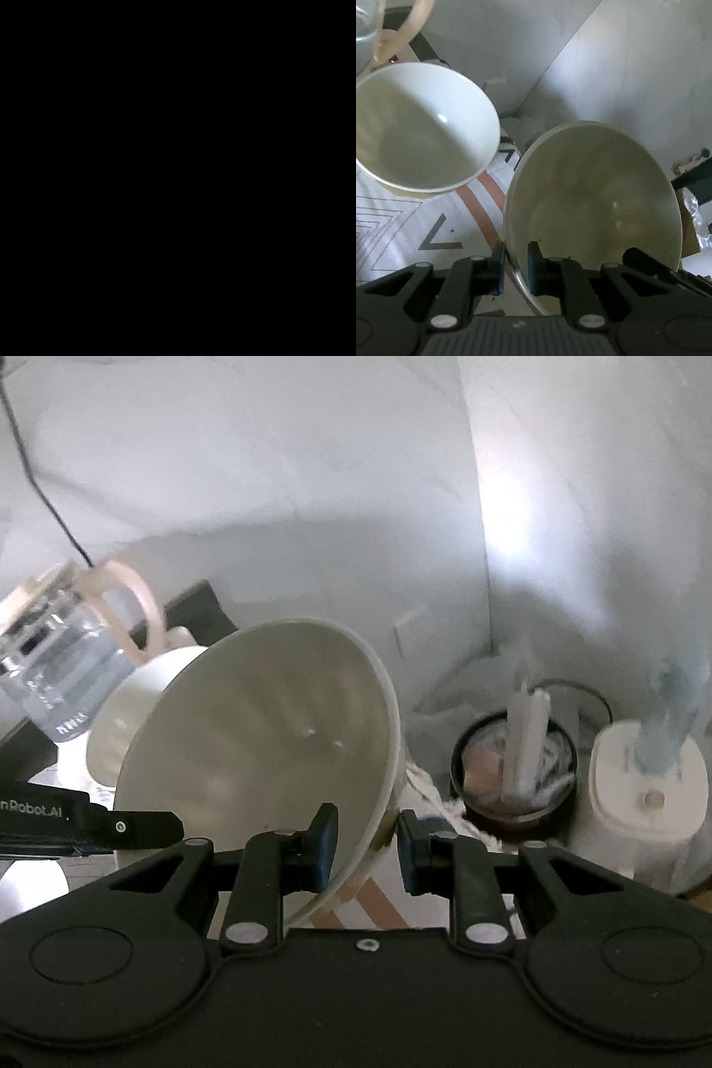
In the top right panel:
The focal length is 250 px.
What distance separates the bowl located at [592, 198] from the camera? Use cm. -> Depth: 21.8 centimetres.
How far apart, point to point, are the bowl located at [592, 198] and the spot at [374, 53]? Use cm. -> It comes to 28.1 centimetres.
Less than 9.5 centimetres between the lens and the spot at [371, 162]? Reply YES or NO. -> NO
